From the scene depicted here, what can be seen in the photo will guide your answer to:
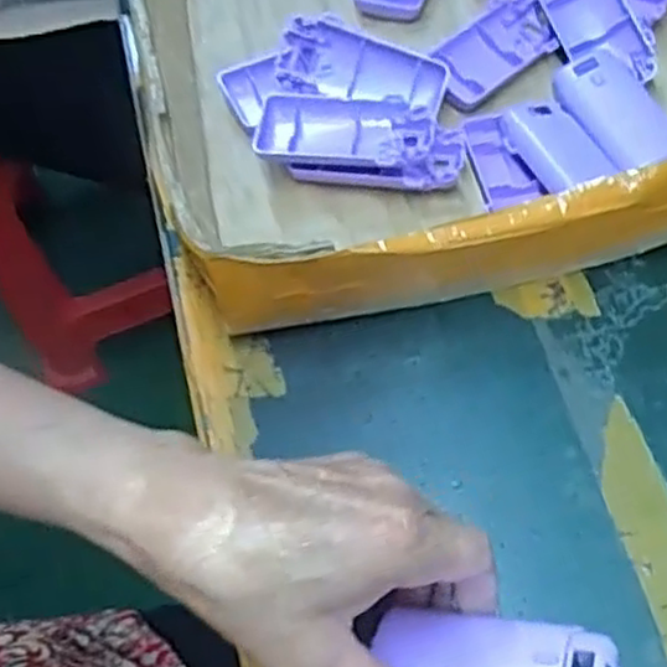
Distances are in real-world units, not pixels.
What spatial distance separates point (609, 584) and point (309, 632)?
5.79 inches

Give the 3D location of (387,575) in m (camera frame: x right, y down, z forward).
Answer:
(0.019, 0.081, 0.283)

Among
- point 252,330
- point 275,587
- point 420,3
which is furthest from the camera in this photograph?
point 420,3

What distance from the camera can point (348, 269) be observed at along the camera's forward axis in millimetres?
407

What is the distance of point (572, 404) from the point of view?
40.5 centimetres

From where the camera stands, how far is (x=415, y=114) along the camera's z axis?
48.8 cm

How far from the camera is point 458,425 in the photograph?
407 millimetres

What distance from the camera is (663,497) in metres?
0.37

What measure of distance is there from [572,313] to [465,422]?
84 millimetres

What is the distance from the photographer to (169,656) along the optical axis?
47.4 cm

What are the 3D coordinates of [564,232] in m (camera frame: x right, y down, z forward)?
(0.113, -0.049, 0.404)

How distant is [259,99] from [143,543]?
0.31 m

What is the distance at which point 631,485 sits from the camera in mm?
377

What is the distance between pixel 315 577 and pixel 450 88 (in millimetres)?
328

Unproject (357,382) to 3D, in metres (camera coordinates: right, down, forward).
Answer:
(0.015, 0.025, 0.430)

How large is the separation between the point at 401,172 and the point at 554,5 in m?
0.16

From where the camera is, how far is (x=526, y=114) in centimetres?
47.9

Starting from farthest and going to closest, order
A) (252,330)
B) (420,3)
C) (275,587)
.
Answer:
(420,3), (252,330), (275,587)

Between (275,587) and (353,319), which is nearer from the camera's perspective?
(275,587)

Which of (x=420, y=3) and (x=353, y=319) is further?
(x=420, y=3)

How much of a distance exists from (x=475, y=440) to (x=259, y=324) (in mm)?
123

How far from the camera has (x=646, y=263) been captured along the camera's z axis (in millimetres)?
439
